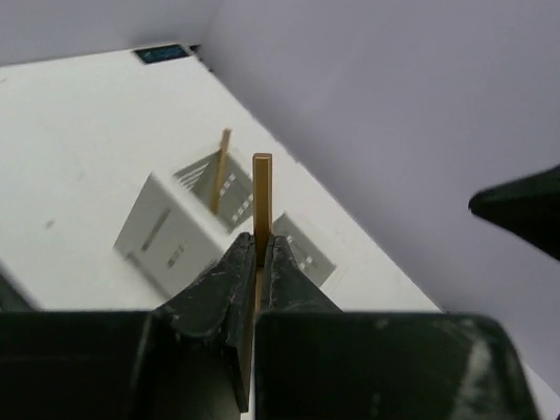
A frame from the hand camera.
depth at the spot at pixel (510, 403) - 30 mm
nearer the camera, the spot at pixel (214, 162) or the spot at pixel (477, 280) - the spot at pixel (214, 162)
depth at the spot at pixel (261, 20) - 688 mm
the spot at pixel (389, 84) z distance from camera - 622 mm
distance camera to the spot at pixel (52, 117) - 490 mm
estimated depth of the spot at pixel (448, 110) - 594 mm
